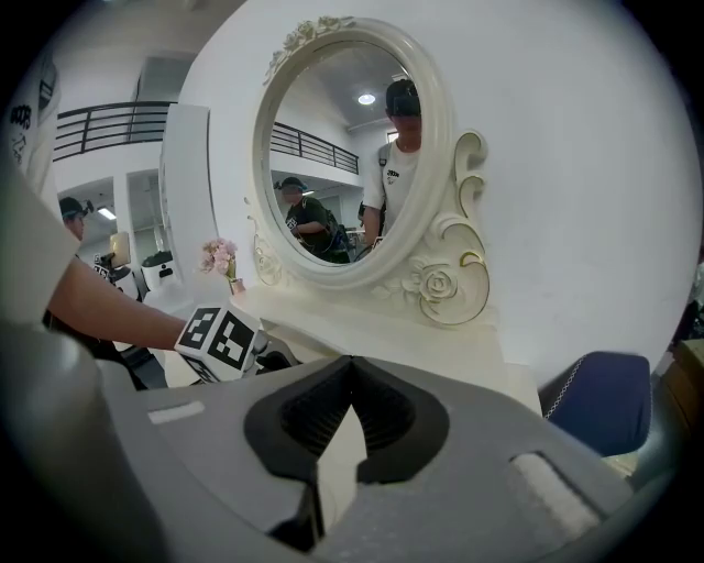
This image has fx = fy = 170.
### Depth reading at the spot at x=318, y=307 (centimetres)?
around 41.6 cm

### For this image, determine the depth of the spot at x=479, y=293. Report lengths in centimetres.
around 22.3 cm

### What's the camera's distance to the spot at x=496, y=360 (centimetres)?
around 19.1 cm

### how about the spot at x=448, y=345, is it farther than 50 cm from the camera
no

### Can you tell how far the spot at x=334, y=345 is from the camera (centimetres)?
around 28.6 cm

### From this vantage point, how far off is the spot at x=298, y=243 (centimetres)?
around 47.3 cm

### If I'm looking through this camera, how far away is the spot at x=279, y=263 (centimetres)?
around 48.3 cm

